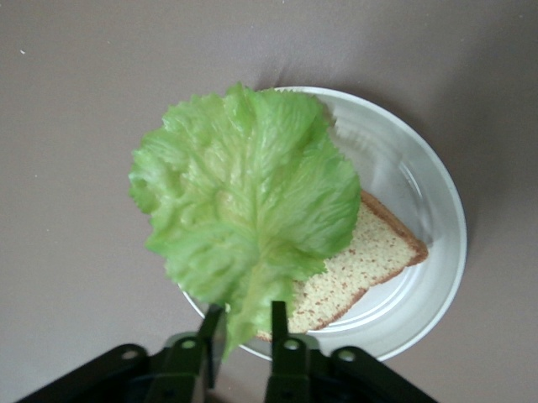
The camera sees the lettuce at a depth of 15.3 centimetres.
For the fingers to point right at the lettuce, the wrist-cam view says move up.
